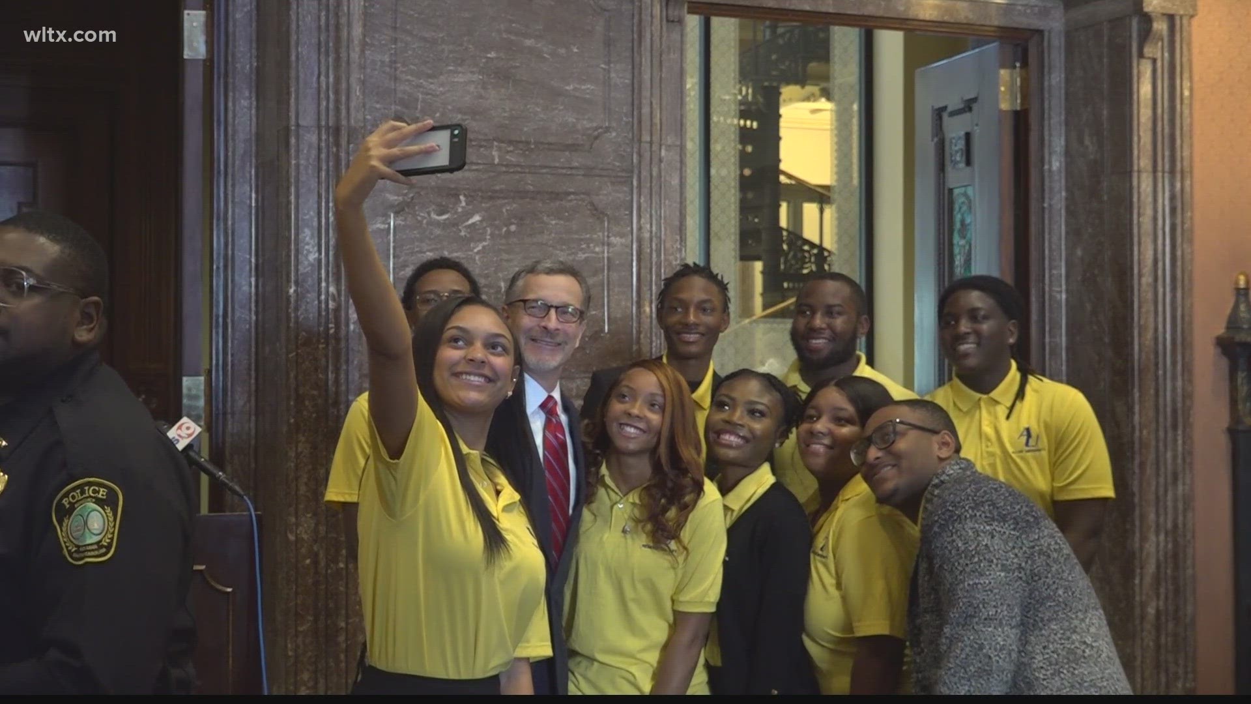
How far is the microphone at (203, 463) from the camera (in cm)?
328.0
